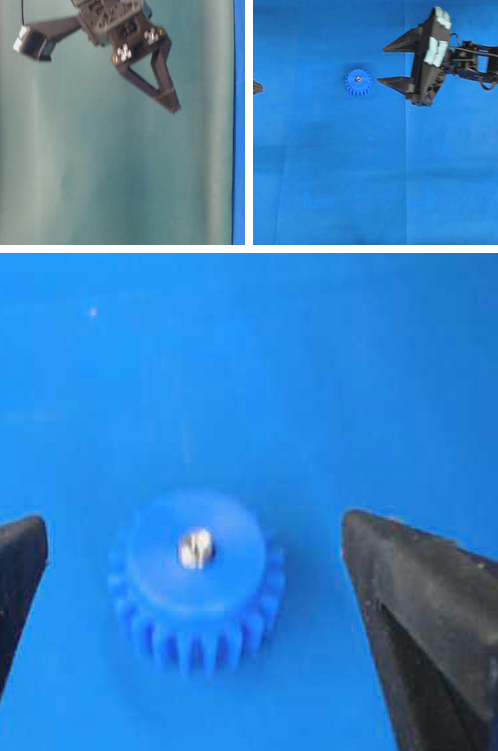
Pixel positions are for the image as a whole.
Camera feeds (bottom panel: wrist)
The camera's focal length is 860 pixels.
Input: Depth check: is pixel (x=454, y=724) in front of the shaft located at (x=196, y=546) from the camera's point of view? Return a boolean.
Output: True
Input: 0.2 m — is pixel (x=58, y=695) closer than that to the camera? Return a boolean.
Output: False
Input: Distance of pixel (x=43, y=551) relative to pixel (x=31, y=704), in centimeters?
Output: Approx. 17.5 cm
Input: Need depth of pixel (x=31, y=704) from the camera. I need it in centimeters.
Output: Approx. 30.8 cm
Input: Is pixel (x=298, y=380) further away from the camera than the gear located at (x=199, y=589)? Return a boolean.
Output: True
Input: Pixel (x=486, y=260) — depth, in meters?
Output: Approx. 0.425 m
